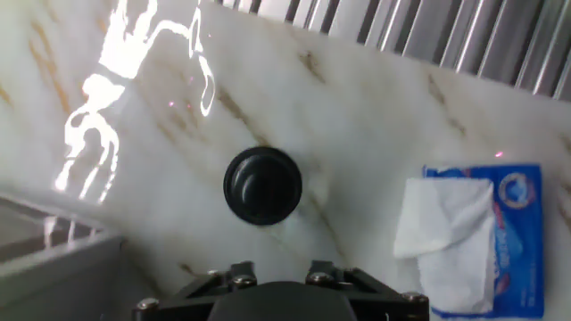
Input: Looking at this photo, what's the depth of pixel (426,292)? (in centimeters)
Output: around 40.3 centimetres
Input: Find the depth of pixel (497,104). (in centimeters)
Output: around 41.5 centimetres
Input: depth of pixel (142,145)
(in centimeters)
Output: around 42.3 centimetres
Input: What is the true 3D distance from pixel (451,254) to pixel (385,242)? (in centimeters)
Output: around 6.8 centimetres
